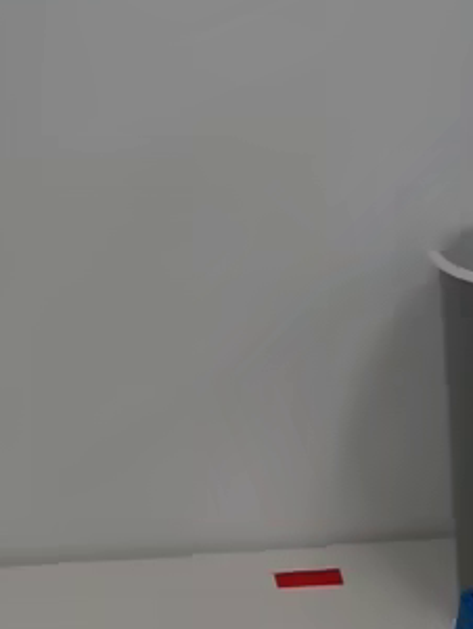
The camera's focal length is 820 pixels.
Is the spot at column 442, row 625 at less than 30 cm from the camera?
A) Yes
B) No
B) No
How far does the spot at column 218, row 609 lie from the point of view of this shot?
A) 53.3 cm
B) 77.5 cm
A) 53.3 cm
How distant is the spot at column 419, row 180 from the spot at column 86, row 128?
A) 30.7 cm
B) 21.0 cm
B) 21.0 cm
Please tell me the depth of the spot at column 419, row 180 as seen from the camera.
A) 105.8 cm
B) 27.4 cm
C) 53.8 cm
C) 53.8 cm
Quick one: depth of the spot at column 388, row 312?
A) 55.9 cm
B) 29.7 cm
A) 55.9 cm
